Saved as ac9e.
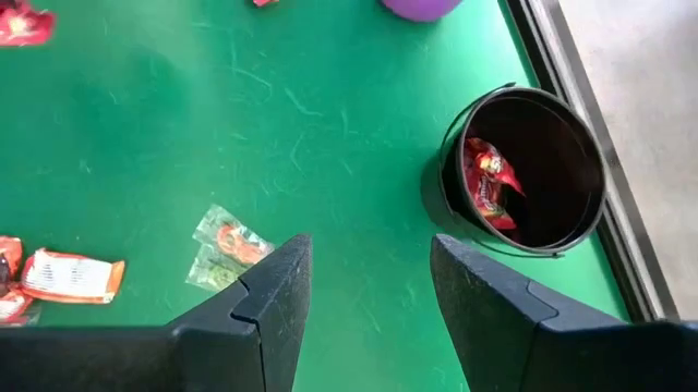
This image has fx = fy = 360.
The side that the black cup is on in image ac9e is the right.
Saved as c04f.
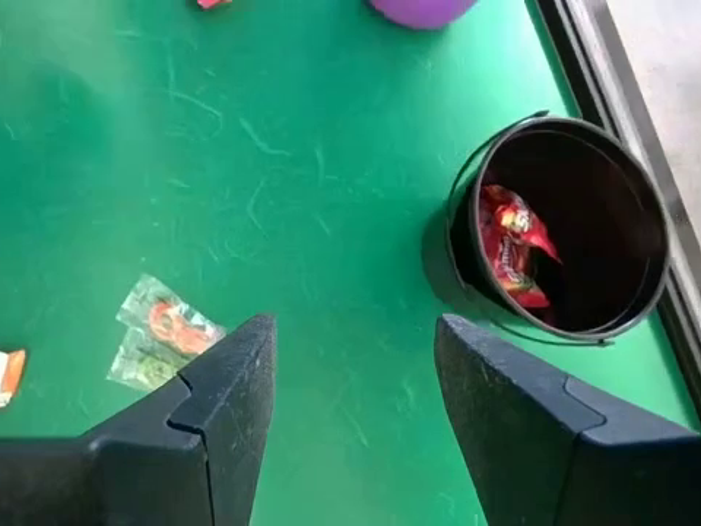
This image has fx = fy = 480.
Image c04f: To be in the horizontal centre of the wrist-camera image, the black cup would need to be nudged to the left.
